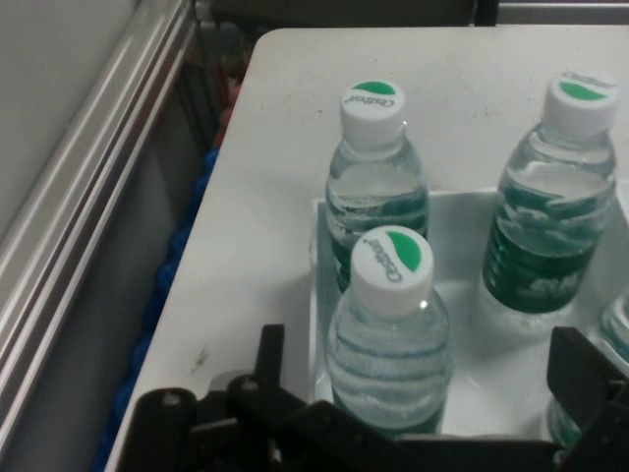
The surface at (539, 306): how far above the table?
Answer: 1.8 inches
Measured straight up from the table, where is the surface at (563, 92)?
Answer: 7.3 inches
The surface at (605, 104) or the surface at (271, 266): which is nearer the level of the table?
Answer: The surface at (271, 266)
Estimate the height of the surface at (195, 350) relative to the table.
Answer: 0.0 inches
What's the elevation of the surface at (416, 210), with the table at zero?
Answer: 4.5 inches
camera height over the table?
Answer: 14.6 inches
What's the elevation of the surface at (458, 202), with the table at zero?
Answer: 2.8 inches
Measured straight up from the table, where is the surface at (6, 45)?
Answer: 3.4 inches
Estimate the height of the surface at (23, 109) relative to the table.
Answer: 1.1 inches
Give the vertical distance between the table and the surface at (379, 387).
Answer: 5.1 inches
